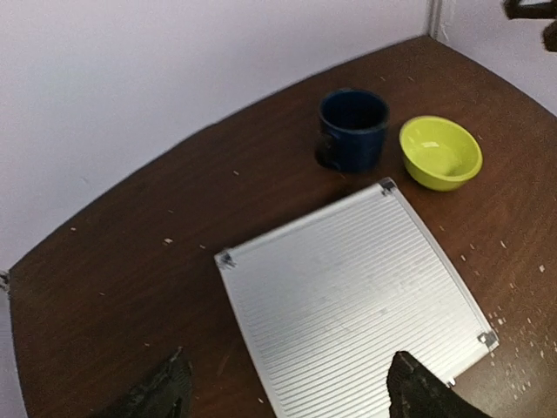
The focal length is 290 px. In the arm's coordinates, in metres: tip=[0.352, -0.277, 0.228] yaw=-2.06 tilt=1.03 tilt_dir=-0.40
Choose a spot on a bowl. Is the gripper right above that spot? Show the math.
Bowl: pixel (441, 152)
Where the gripper would land: (314, 383)
Offset right in the picture ≈ 0.196 m
Offset up in the picture ≈ 0.285 m
Picture right, in the arm's axes = (cos(yaw), sin(yaw)) = (cos(-2.06), sin(-2.06)) = (-0.470, -0.883)
Picture up, in the arm's axes = (-sin(yaw), cos(yaw)) = (0.883, -0.470)
Move = offset right × picture right + offset up × picture up = 0.196 × (-0.470, -0.883) + 0.285 × (0.883, -0.470) = (0.160, -0.307) m
New position = tip + move = (0.352, -0.277) + (0.160, -0.307) = (0.512, -0.584) m
Length of the move = √(0.160² + (-0.307)²) = 0.346 m
Lined up (within 0.02 m)? 0.346 ≥ 0.02, so no
